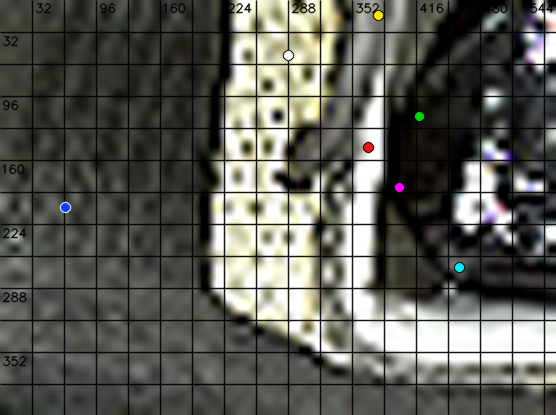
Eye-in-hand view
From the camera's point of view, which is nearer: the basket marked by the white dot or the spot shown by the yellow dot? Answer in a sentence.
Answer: Of the basket marked by the white dot and the spot shown by the yellow dot, the one in front from the camera's view is the spot shown by the yellow dot.
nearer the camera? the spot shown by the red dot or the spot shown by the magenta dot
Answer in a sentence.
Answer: Comparing the spot shown by the red dot with the spot shown by the magenta dot, the nearer to the camera is the spot shown by the red dot.
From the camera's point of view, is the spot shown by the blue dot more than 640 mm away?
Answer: No
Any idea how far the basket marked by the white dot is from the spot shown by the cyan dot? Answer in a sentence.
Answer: The basket marked by the white dot and the spot shown by the cyan dot are 123 mm apart.
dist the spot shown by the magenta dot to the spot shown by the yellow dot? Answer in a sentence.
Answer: The estimated distance from the spot shown by the yellow dot to the spot shown by the magenta dot is 179 mm.
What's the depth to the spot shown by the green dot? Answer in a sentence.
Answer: Seen from the camera, the spot shown by the green dot lies at a depth of 454 mm.
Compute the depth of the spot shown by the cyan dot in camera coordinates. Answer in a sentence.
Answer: Relative to the camera, the spot shown by the cyan dot sits at a depth of 406 mm.
